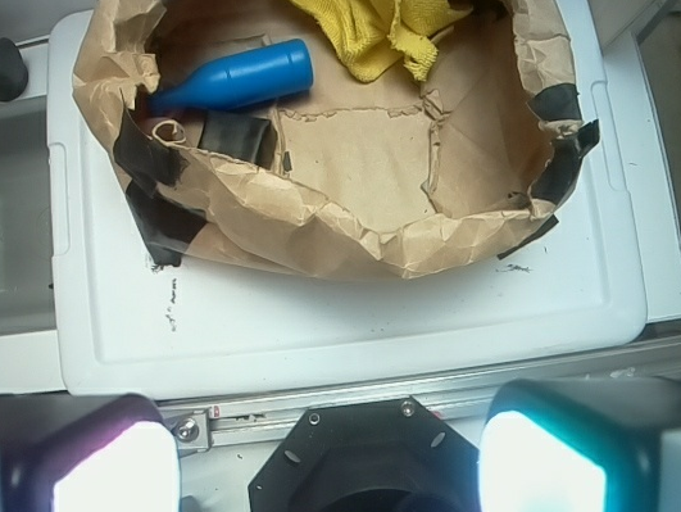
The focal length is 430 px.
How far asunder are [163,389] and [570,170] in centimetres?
27.5

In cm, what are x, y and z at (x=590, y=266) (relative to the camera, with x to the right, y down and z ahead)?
(17.5, 0.7, 29.8)

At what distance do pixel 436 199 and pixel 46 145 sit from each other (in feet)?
0.95

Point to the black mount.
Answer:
(362, 483)

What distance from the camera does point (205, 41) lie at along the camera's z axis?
0.30 meters

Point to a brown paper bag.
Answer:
(309,218)

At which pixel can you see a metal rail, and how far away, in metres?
(464, 386), 0.287 metres

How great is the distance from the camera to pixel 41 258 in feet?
0.95

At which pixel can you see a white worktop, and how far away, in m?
(309,330), 0.287 m

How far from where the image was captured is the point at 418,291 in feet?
0.96

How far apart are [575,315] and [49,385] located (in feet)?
1.23

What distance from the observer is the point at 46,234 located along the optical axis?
292mm

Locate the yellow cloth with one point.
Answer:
[369, 9]

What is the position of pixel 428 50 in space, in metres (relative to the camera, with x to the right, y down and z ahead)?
(0.058, -0.134, 0.279)

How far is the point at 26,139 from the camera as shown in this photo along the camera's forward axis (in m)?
0.30

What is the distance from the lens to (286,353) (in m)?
0.28

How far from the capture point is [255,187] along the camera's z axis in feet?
0.62

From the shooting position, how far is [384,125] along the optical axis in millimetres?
302

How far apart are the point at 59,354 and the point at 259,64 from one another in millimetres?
244
